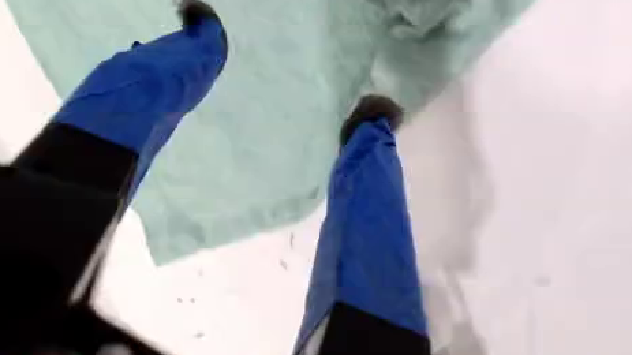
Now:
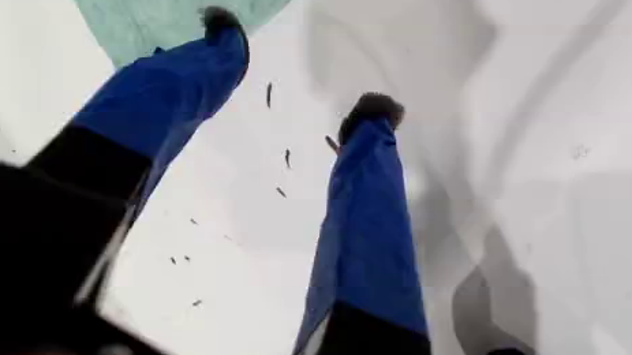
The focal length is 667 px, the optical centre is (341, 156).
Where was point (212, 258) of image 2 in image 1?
[211, 305]
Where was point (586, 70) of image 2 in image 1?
[554, 220]
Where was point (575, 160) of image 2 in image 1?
[536, 283]
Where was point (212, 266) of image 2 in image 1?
[210, 312]
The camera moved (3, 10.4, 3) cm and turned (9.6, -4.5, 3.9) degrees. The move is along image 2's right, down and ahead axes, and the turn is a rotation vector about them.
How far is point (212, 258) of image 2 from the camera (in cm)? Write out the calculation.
Match in image 1: (211, 305)
Lens distortion: small
Corrected for the turn = (211, 305) rotated by (-9.6, 4.5, -3.9) degrees = (274, 433)
Shift in y = 433 - 258 = 175 px
Pixels from centre = 433 - 156 = 277 px
Depth = (focal length * move down - pixels from centre * move ahead) / shift = (667 * 10.4 - 277 * 3) / 175 = (6936.8 - 831) / 175 = 6105.8 / 175 = 34.9 cm
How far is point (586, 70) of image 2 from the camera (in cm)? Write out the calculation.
Match in image 1: (554, 220)
Lens distortion: small
Corrected for the turn = (554, 220) rotated by (-9.6, 4.5, -3.9) degrees = (629, 322)
Shift in y = 322 - 70 = 252 px
Pixels from centre = 322 - 156 = 166 px
Depth = (focal length * move down - pixels from centre * move ahead) / shift = (667 * 10.4 - 166 * 3) / 252 = (6936.8 - 498) / 252 = 6438.8 / 252 = 25.6 cm
